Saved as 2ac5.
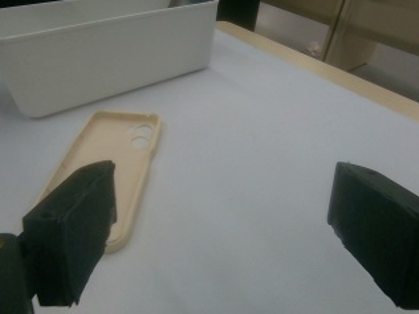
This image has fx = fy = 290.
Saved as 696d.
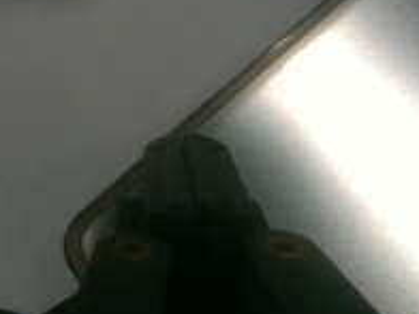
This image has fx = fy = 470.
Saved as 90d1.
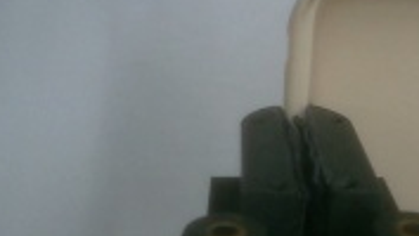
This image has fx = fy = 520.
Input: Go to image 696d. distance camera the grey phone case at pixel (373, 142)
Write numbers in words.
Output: Eleven centimetres.
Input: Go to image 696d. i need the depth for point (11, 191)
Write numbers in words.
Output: Eleven centimetres.
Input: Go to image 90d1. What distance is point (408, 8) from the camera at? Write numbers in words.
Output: Thirteen centimetres.
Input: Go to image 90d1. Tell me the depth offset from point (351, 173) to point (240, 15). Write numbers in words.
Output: Fifteen centimetres.
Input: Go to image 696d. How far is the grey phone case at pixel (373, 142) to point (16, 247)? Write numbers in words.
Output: Nine centimetres.
